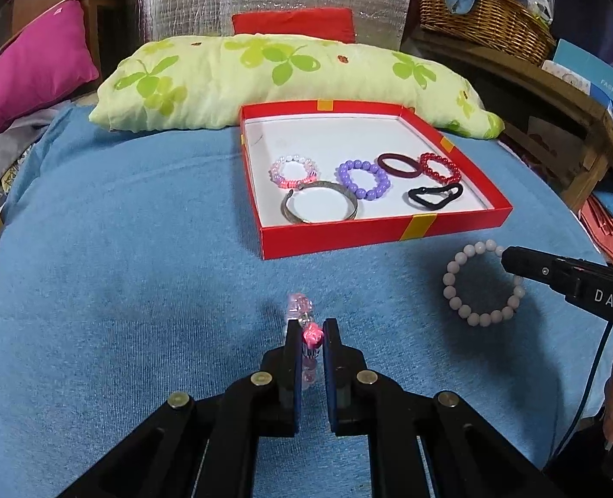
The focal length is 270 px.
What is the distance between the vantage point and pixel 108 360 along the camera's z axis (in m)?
0.12

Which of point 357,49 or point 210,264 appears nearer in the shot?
point 210,264

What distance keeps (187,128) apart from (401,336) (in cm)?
39.6

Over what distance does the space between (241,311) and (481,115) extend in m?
0.60

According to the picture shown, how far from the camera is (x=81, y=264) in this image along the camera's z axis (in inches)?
6.73

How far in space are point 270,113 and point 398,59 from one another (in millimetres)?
258

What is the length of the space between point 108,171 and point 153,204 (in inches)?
5.41

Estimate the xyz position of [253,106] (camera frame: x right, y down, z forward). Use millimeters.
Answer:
(-77, -207, 340)

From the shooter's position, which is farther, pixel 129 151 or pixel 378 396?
pixel 129 151

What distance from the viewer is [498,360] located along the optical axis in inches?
5.60

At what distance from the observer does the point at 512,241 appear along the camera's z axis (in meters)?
0.23

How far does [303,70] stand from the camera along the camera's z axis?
1.104ft

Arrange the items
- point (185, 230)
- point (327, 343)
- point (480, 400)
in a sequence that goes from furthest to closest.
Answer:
point (185, 230) → point (480, 400) → point (327, 343)

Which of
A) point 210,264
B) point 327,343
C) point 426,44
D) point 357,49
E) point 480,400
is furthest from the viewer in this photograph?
point 426,44

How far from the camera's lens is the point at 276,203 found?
0.23 meters

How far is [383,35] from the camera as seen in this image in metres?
0.73

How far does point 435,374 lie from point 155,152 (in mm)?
389

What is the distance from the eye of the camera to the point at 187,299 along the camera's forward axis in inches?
6.41

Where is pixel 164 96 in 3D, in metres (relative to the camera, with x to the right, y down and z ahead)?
(-0.203, -0.220, 0.293)

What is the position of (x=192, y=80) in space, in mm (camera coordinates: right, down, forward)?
(-164, -245, 301)

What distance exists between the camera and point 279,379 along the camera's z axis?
81 millimetres

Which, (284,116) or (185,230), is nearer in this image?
(185,230)
